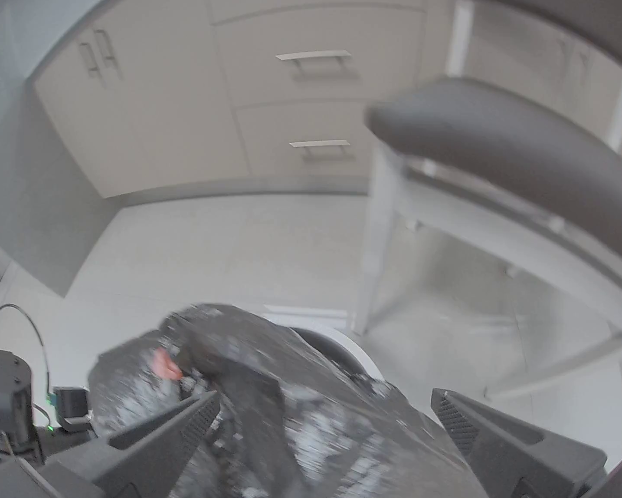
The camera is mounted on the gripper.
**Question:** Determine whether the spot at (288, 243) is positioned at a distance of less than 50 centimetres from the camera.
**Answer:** no

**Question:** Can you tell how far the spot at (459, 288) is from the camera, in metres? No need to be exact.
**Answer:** ~0.51 metres

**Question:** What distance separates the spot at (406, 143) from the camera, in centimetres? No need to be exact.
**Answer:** ~13 centimetres

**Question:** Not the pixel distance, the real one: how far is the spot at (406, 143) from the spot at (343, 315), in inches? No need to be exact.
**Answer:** ~17 inches

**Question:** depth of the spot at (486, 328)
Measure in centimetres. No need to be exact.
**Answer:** ~43 centimetres

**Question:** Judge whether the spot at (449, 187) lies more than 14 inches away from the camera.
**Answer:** no

